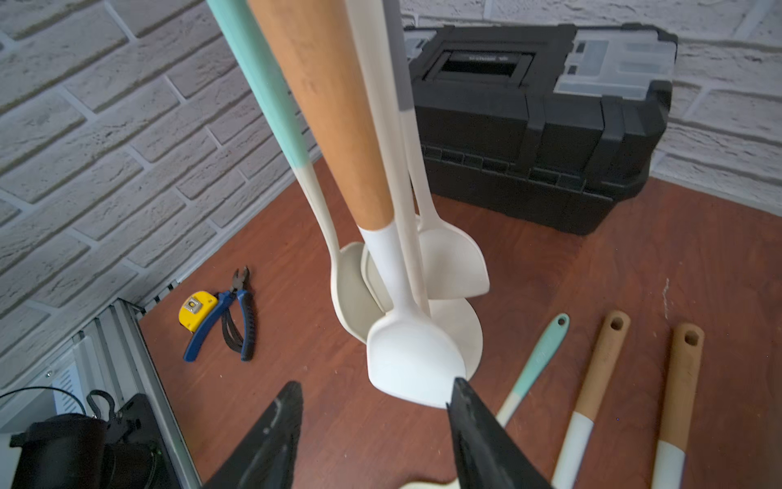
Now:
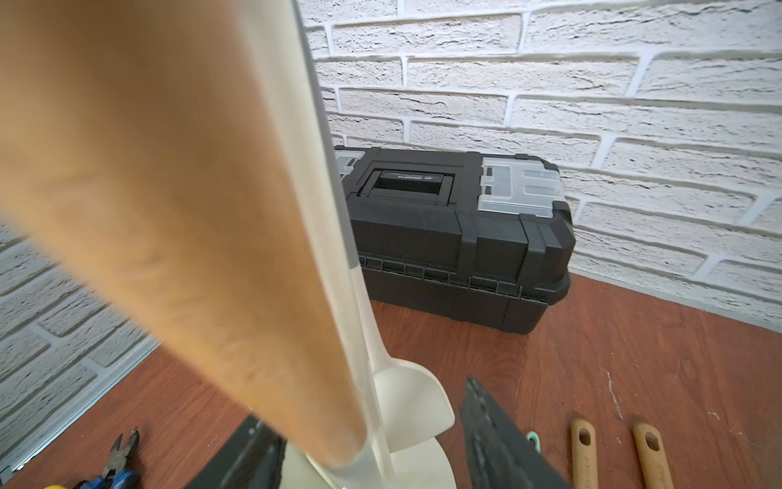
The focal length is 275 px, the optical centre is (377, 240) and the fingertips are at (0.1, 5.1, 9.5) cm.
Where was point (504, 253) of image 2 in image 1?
[573, 141]
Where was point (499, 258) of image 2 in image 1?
[566, 148]
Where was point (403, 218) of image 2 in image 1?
[467, 102]
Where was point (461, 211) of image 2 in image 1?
[533, 94]
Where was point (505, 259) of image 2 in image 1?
[573, 148]
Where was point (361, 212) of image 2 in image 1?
[424, 97]
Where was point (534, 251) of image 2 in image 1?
[608, 139]
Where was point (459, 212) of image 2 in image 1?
[530, 95]
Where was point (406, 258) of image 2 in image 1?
[465, 148]
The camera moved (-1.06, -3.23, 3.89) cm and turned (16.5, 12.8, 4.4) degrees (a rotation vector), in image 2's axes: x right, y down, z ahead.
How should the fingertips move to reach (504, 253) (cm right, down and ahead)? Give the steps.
Same point in image 1: (573, 141)
Lens distortion: small, but non-square pixels can throw off triangulation
Depth ≈ 30.7 cm
Right of the camera = (x - centre x) · depth / focal length = (504 - 377) · 30.7 / 275 = 14.2 cm
Down from the camera = (y - centre y) · depth / focal length = (253 - 240) · 30.7 / 275 = 1.5 cm
Offset = (right, down, depth) - fingertips = (14.2, 1.5, 30.7) - (0.1, 5.1, 9.5) = (14.1, -3.6, 21.2) cm
Between the fingers? no
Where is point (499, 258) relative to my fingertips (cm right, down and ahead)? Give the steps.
Same point in image 1: (566, 148)
Lens distortion: small, but non-square pixels can throw off triangulation
Depth ≈ 31.2 cm
Right of the camera = (x - centre x) · depth / focal length = (499 - 377) · 31.2 / 275 = 13.8 cm
Down from the camera = (y - centre y) · depth / focal length = (258 - 240) · 31.2 / 275 = 2.0 cm
Offset = (right, down, depth) - fingertips = (13.8, 2.0, 31.2) - (0.1, 5.1, 9.5) = (13.7, -3.1, 21.7) cm
Between the fingers? no
